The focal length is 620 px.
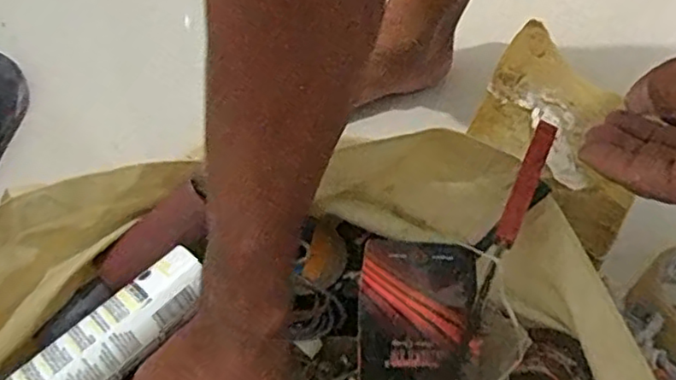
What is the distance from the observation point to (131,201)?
46.4 cm

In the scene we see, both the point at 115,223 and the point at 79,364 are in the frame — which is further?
the point at 115,223

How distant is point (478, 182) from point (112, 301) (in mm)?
282

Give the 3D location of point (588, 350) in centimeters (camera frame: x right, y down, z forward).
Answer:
(15.7, 10.0, 40.1)

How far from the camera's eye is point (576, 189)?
0.49 m

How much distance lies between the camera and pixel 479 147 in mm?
461

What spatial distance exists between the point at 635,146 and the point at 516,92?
0.18m

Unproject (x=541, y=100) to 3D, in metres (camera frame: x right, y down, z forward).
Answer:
(0.165, -0.073, 0.507)

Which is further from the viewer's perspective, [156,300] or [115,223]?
[115,223]

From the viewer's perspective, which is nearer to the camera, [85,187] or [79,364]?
[79,364]

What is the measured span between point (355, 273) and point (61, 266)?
219 millimetres

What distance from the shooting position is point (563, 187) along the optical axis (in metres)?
0.50

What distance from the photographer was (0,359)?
43.4 centimetres

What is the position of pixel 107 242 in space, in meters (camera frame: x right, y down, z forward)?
(-0.174, 0.040, 0.467)

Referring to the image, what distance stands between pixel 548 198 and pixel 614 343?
0.10 meters

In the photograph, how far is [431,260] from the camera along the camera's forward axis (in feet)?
1.43

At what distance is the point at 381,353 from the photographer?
42.7 centimetres

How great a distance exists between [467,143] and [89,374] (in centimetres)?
30.2

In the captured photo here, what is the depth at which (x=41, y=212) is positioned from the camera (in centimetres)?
43.2

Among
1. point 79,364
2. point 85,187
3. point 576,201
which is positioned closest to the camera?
point 79,364

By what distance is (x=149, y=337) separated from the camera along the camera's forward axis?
42.3cm

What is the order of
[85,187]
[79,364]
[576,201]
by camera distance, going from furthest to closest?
1. [576,201]
2. [85,187]
3. [79,364]

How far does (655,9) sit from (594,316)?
1.30 m
